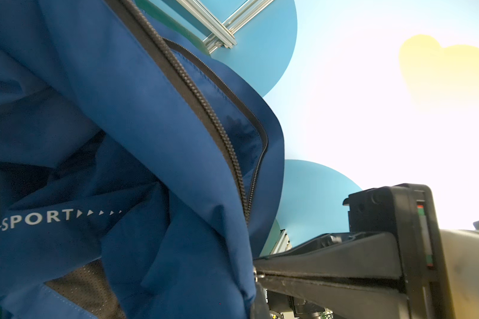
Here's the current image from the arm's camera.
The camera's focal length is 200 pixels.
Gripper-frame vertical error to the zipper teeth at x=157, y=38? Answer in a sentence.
For the arm to point straight at the zipper teeth at x=157, y=38, its up/down shift in the gripper's own frame is 9.9 centimetres up.

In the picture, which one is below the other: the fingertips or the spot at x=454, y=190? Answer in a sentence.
The fingertips appear below the spot at x=454, y=190 in the picture.

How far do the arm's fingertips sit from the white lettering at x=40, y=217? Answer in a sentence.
The distance from the fingertips to the white lettering at x=40, y=217 is 16.1 centimetres.

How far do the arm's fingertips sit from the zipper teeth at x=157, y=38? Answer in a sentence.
The distance from the fingertips to the zipper teeth at x=157, y=38 is 11.1 centimetres.

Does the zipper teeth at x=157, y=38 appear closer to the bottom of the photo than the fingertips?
No.

